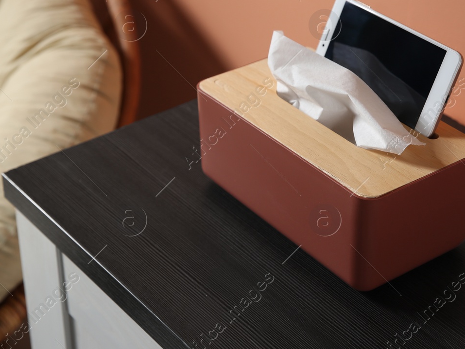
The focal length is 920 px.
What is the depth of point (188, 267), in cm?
78.0
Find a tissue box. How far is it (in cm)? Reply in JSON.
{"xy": [335, 181], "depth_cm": 72.8}
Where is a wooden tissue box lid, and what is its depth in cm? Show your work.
Position in the image: (329, 143)
Opposite edges: (198, 86), (462, 159)
Apparent size = √((462 − 198)² + (159 − 86)²) = 274 px
Real size ≈ 22.8 cm
Distance = focal length × real size ÷ apparent size = 920 × 22.8 ÷ 274 = 76.6 cm
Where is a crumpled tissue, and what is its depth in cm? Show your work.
Position in the image: (335, 98)
Opposite edges: (268, 49), (405, 147)
Apparent size = √((405 − 268)² + (147 − 49)²) = 168 px
Real size ≈ 14.3 cm
Distance = focal length × real size ÷ apparent size = 920 × 14.3 ÷ 168 = 78.3 cm
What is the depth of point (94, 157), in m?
0.924
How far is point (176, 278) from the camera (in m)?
0.768
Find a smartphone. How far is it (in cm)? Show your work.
Position in the image: (392, 62)
Opposite edges: (331, 13), (445, 104)
Apparent size = √((445 − 331)² + (104 − 13)²) = 146 px
Real size ≈ 12.5 cm
Distance = focal length × real size ÷ apparent size = 920 × 12.5 ÷ 146 = 78.8 cm
